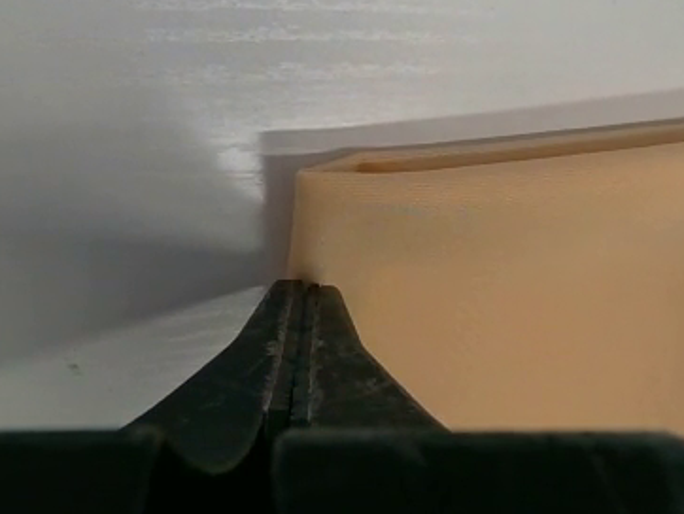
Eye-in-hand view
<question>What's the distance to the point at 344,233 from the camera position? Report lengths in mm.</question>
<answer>153 mm or so.</answer>
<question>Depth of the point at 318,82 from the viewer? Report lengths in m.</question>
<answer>Looks like 0.140 m.</answer>
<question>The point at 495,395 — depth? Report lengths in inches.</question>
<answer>Its depth is about 7.9 in.</answer>
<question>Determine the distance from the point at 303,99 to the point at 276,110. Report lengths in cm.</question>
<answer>I'd say 0.6 cm.</answer>
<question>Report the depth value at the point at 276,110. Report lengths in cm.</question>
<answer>The camera is 13.9 cm from the point at 276,110.</answer>
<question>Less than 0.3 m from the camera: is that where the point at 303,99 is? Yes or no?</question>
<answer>yes</answer>
